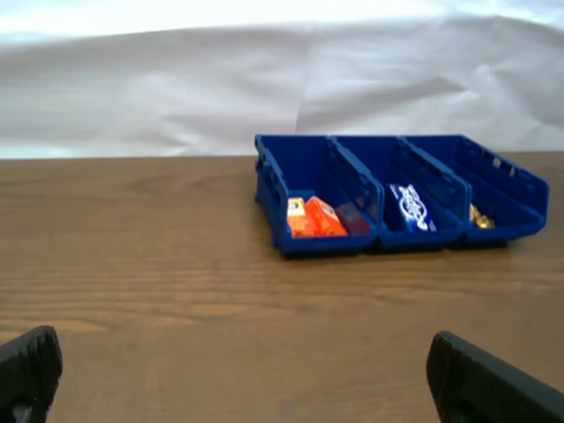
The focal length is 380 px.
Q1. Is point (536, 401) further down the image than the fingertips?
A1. yes

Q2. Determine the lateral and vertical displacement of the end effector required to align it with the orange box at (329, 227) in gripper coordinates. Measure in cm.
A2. 8.1 to the right, 12.2 down

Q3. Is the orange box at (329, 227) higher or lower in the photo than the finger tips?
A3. higher

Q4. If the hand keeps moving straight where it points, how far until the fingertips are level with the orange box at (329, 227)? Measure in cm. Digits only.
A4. 29.2

